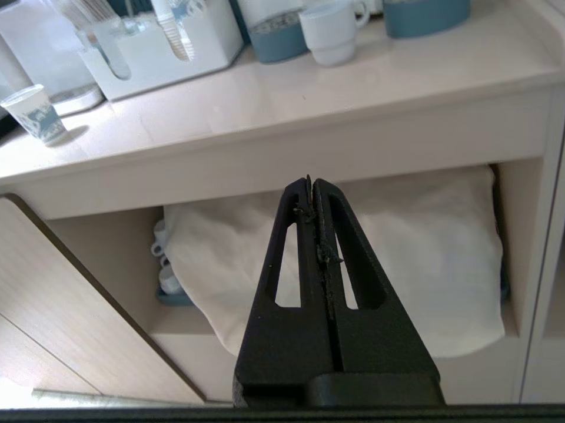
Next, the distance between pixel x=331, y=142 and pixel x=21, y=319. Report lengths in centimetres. 98.9 centimetres
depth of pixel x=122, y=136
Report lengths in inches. 23.6 inches
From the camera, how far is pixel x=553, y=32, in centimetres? 37.5 centimetres
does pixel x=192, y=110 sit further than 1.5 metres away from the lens no
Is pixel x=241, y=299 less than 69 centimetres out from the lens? no
